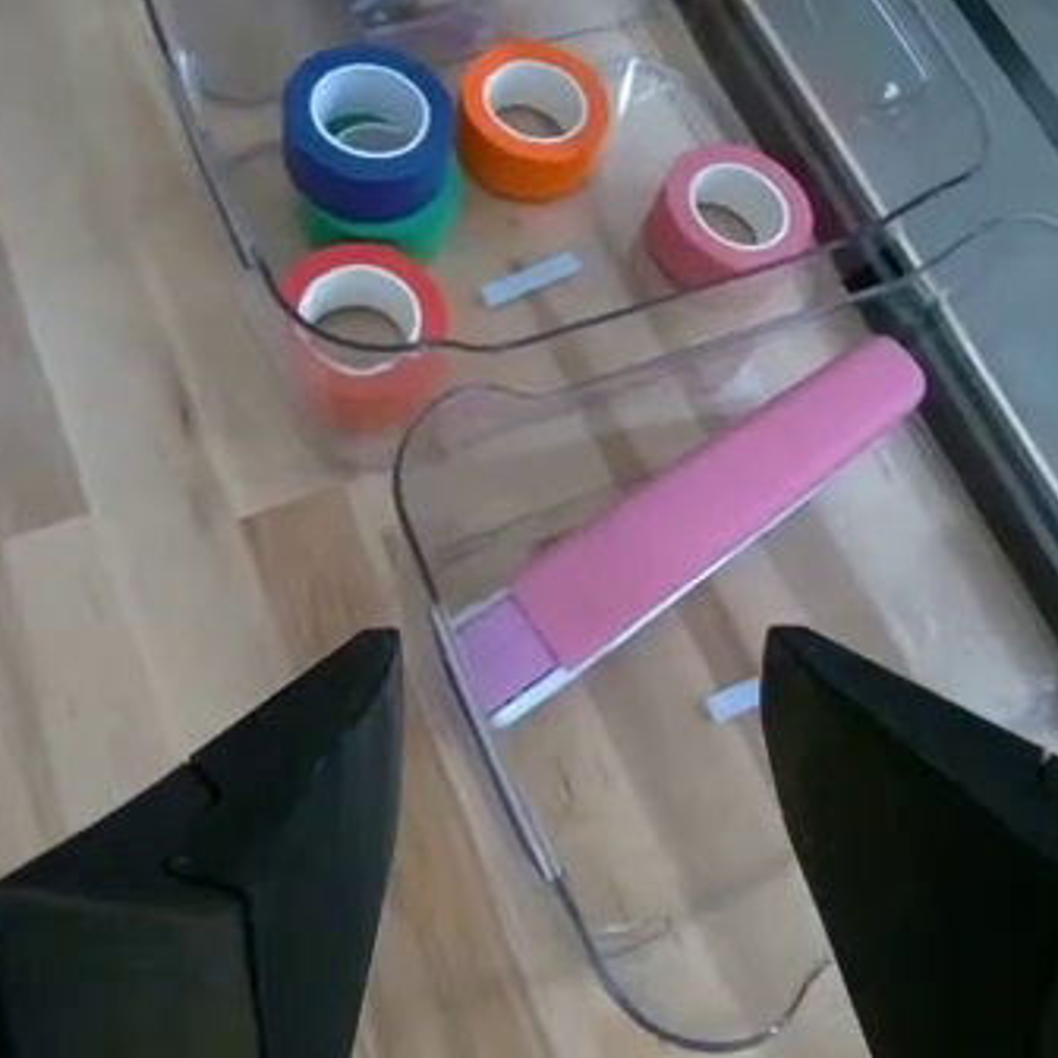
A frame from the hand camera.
- gripper opening for the blue roll seen at (x=373, y=177): 59 millimetres
- estimated depth of the blue roll seen at (x=373, y=177): 356 millimetres
- the blue roll seen at (x=373, y=177)–the green roll seen at (x=414, y=234) distance: 33 millimetres
